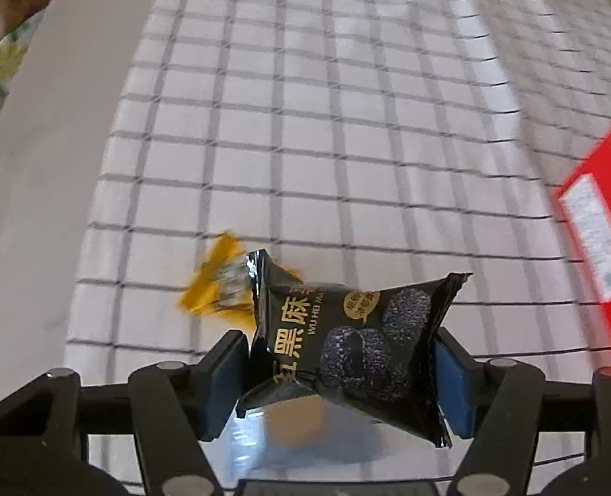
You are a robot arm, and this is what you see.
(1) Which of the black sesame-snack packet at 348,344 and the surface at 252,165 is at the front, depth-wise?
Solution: The black sesame-snack packet at 348,344
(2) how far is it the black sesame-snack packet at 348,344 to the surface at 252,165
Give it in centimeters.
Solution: 23.3 centimeters
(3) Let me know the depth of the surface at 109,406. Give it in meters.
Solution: 0.090 meters
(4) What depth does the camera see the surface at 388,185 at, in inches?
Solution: 14.2 inches
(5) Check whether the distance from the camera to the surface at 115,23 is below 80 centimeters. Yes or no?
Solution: Yes
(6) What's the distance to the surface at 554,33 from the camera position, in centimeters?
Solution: 54.7 centimeters
